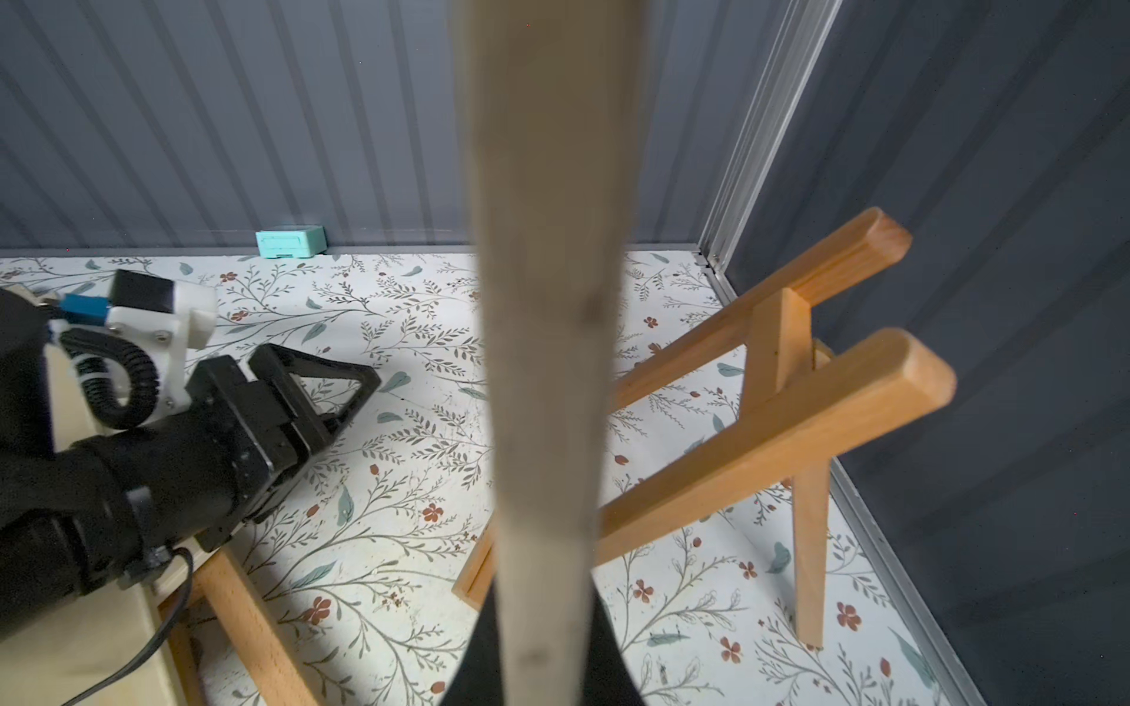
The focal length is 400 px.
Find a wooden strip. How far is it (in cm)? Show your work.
Pixel: (268, 660)
Edge pixels: (235, 648), (275, 625)
Size in pixels = √((275 − 235)² + (648 − 625)²) = 46 px
True size ≈ 2.6 cm
Depth = focal length × true size ÷ size in pixels = 400 × 2.6 ÷ 46 = 22.6 cm
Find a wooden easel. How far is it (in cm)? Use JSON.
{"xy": [810, 415], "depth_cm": 11.0}
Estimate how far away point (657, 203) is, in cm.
55.1
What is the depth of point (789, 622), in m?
0.28
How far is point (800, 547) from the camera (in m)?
0.21
